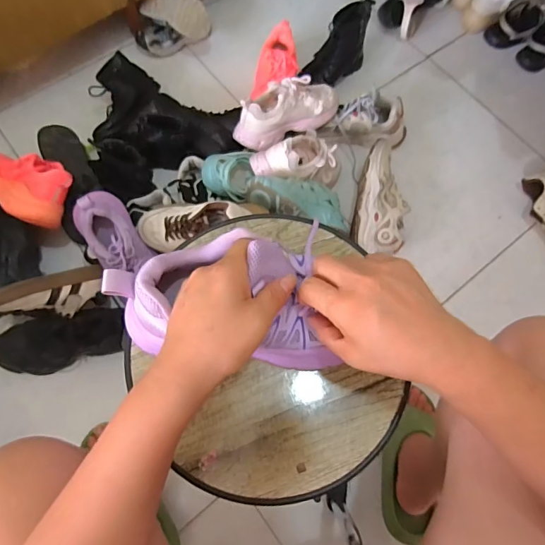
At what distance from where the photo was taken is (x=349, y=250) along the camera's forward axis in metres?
0.45

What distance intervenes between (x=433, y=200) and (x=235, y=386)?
71.1 centimetres

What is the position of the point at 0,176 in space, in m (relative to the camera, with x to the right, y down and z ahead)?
(-0.491, -0.175, 0.762)

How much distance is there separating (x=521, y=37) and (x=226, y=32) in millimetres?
750

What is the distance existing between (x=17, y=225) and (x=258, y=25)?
0.76 metres

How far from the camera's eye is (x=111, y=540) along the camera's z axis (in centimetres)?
26.1

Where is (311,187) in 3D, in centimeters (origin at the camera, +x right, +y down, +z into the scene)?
(7.6, -16.4, 79.5)

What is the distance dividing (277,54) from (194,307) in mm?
805

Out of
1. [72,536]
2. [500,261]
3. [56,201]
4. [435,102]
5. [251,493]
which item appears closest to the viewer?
[72,536]

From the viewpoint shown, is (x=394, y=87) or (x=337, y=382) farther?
(x=394, y=87)

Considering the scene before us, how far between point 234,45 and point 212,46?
5.5 cm

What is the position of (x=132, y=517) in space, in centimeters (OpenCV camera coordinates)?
(-8.8, 15.4, 26.9)

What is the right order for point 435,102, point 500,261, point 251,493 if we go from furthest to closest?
point 435,102 → point 500,261 → point 251,493

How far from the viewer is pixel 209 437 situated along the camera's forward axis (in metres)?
0.39

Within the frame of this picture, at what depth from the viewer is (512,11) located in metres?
1.06

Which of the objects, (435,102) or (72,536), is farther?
(435,102)

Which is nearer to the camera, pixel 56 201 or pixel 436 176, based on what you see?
pixel 56 201

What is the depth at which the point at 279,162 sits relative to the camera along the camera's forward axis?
772mm

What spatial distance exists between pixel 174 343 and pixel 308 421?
16.9cm

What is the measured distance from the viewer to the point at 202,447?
38.9cm

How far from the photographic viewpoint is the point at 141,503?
0.27m

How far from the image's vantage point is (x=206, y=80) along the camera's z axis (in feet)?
3.32

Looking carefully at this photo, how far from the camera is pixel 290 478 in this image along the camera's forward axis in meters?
0.38
